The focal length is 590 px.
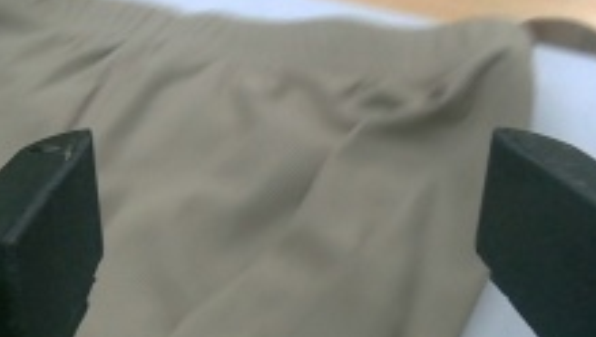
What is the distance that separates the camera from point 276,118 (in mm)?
213

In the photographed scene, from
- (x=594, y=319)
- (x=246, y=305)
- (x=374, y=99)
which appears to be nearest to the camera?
(x=594, y=319)

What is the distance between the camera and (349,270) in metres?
0.17

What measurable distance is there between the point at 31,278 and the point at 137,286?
10.6 cm

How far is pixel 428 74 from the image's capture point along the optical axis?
208mm

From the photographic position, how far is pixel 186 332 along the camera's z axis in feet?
0.55

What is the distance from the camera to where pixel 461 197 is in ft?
0.61

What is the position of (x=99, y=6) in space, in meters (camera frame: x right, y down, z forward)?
(-0.090, -0.073, 0.262)

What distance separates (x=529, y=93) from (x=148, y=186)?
0.13 metres

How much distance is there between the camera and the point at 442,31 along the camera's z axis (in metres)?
0.22

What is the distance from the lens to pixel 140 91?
227mm

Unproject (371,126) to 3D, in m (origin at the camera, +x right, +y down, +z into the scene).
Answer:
(0.024, -0.014, 0.203)

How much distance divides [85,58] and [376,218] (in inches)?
5.54

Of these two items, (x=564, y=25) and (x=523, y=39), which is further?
(x=564, y=25)

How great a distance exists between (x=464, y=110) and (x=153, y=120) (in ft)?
0.36

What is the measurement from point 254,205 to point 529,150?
108mm

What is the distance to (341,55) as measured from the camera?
224 mm

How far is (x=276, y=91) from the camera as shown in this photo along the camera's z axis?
0.22 m

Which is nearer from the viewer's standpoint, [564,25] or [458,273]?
[458,273]

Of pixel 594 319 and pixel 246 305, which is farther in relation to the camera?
pixel 246 305

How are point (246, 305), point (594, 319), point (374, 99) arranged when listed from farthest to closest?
point (374, 99), point (246, 305), point (594, 319)

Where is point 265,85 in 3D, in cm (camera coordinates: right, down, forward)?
(-1.3, -3.1, 22.3)
